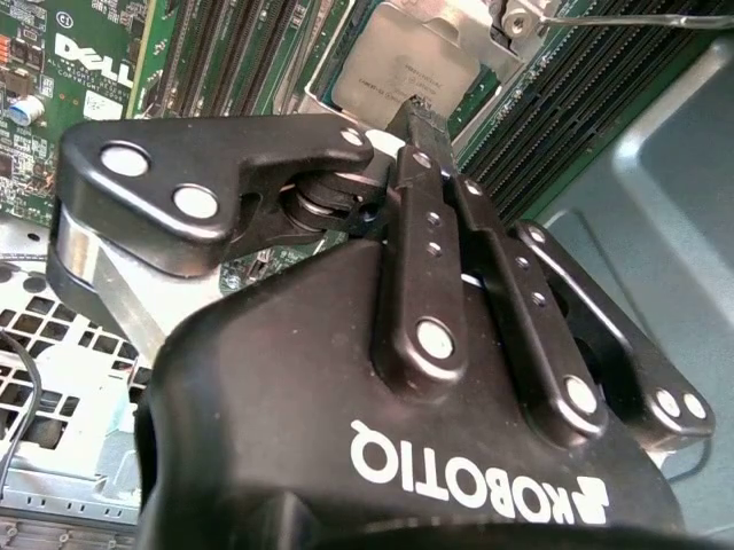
* **nearest to cam (the thin metal locking lever at pixel (642, 17)|pixel (307, 38)):** The thin metal locking lever at pixel (642, 17).
* **estimated depth of pixel (119, 517):** 25 centimeters.
* **deeper of pixel (461, 517) and pixel (643, 165):** Pixel (643, 165).
* **additional distance pixel (654, 86) beyond pixel (314, 398):** 12 centimeters.
* **range to pixel (418, 99):** 16 centimeters.
